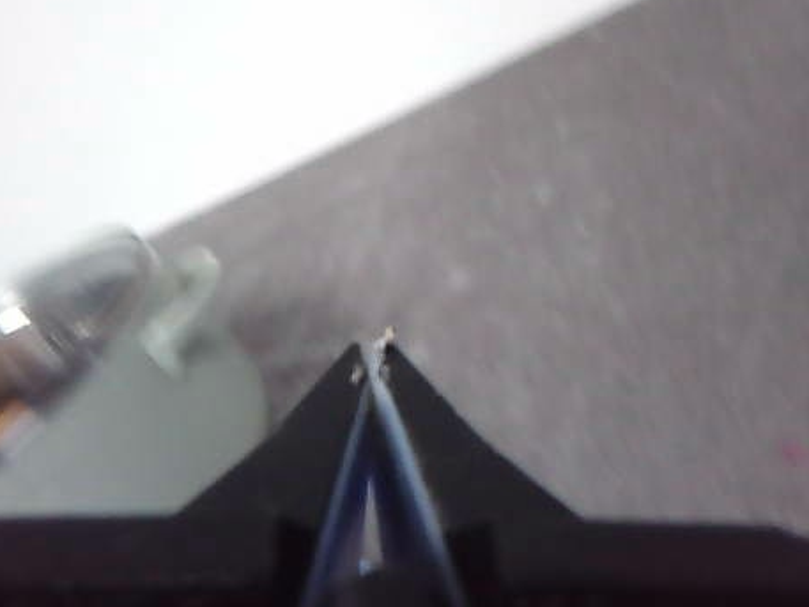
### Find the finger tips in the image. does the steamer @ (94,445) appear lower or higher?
lower

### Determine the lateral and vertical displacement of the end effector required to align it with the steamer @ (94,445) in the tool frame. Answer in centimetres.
left 12.5 / down 15.9

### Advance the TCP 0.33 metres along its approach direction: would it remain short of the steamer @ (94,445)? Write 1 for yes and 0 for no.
0

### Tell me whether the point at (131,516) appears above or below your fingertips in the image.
below

